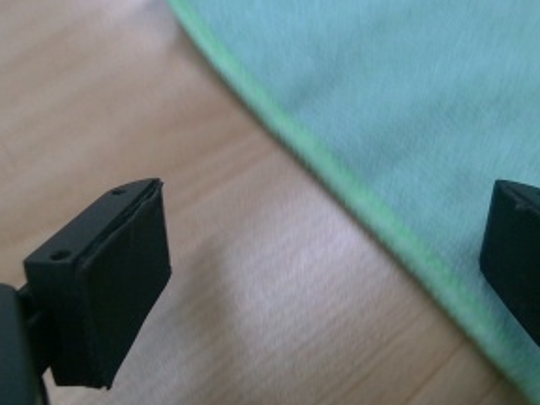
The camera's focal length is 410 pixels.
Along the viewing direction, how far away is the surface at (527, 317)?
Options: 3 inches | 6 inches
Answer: 3 inches
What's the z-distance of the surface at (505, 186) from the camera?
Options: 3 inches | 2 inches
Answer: 3 inches
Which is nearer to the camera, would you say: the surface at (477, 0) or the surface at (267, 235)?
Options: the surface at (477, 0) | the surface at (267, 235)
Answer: the surface at (267, 235)
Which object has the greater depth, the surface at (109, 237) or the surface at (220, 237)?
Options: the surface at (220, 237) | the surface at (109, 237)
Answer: the surface at (220, 237)
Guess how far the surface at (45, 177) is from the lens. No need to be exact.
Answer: 5 inches
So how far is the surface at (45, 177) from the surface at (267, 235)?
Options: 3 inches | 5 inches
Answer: 3 inches
